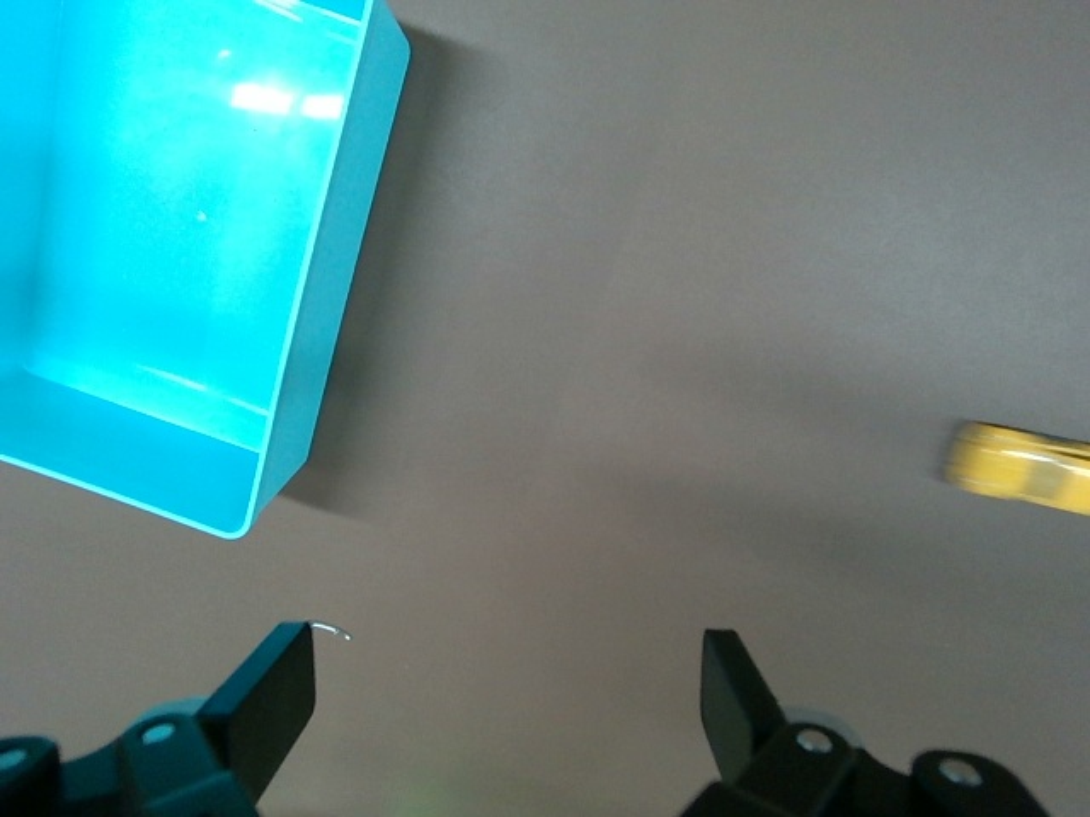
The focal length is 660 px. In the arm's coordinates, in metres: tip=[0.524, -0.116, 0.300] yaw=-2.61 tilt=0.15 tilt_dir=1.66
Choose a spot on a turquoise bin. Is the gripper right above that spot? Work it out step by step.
Turquoise bin: at (195, 143)
Where the gripper would land: (563, 408)
Gap right in the image ≈ -0.241 m
Gap up in the image ≈ 0.182 m
Image right, in the arm's axes = (cos(yaw), sin(yaw)) = (cos(-2.61), sin(-2.61)) = (-0.862, -0.507)
Image up, in the arm's axes = (-sin(yaw), cos(yaw)) = (0.507, -0.862)
Move = gap right * image right + gap up * image up = -0.241 * (-0.862, -0.507) + 0.182 * (0.507, -0.862) = (0.300, -0.035) m
New position = tip + move = (0.524, -0.116) + (0.300, -0.035) = (0.824, -0.151) m
Distance to move = sqrt(0.300^2 + (-0.035)^2) = 0.302 m
Lined up (within 0.02 m)? 0.302 >= 0.02, so no
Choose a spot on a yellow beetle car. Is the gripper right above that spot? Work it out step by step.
Yellow beetle car: at (997, 460)
Where the gripper would land: (563, 408)
Gap right in the image ≈ 0.296 m
Gap up in the image ≈ -0.039 m
Image right, in the arm's axes = (cos(yaw), sin(yaw)) = (cos(-2.61), sin(-2.61)) = (-0.862, -0.507)
Image up, in the arm's axes = (-sin(yaw), cos(yaw)) = (0.507, -0.862)
Move = gap right * image right + gap up * image up = 0.296 * (-0.862, -0.507) + (-0.039) * (0.507, -0.862) = (-0.275, -0.116) m
New position = tip + move = (0.524, -0.116) + (-0.275, -0.116) = (0.249, -0.232) m
Distance to move = sqrt((-0.275)^2 + (-0.116)^2) = 0.298 m
Lined up (within 0.02 m)? 0.298 >= 0.02, so no
